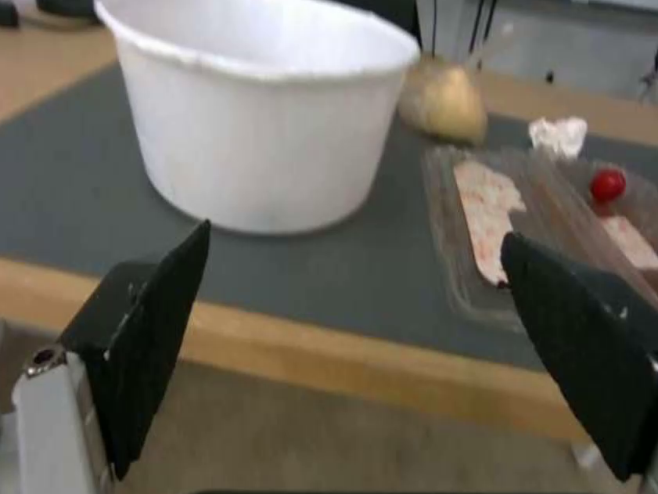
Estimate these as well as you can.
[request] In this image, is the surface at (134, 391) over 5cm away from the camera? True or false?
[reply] True
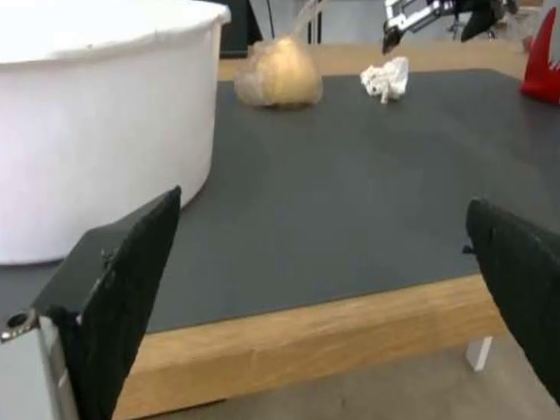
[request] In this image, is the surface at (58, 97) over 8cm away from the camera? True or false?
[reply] True
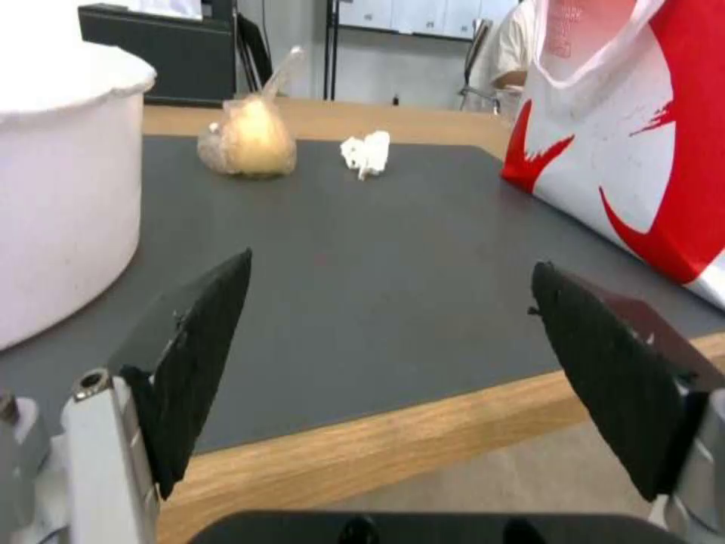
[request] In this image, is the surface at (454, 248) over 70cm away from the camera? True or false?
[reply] False
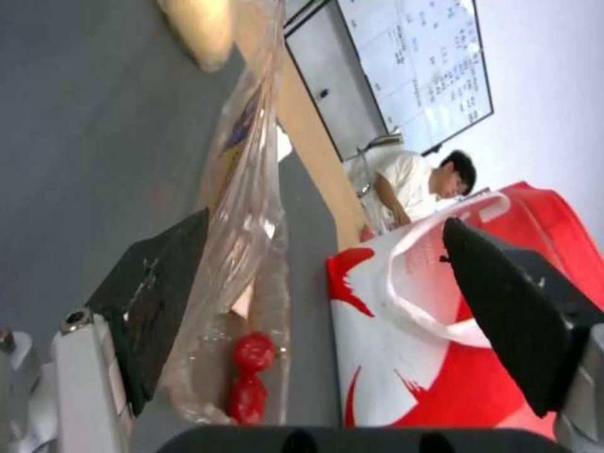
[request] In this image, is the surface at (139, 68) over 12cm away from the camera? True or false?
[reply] True
